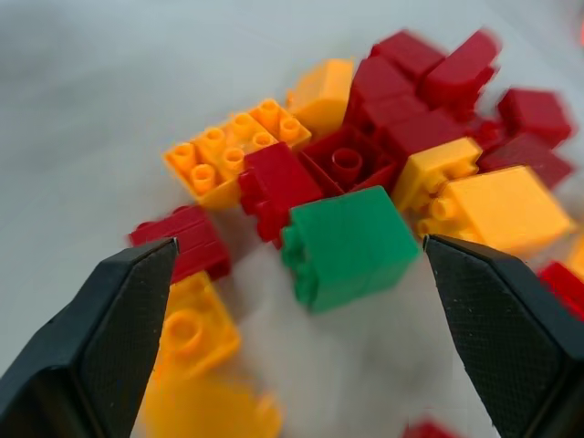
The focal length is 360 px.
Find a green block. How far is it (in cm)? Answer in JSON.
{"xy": [349, 245], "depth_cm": 12.4}
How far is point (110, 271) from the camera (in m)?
0.07
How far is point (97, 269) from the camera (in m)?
0.07
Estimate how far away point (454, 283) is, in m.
0.09
